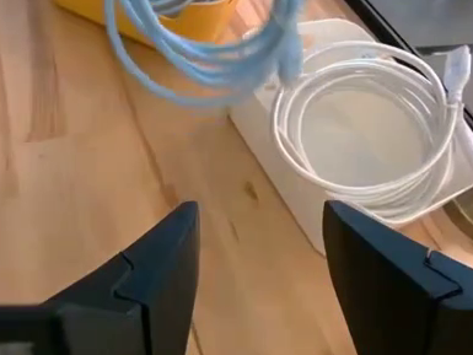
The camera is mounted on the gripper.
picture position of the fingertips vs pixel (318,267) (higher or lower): higher
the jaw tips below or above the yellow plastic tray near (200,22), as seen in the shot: below
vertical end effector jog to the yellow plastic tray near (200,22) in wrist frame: 4.0 centimetres up
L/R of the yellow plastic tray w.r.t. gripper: left
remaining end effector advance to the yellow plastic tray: 29.6 centimetres
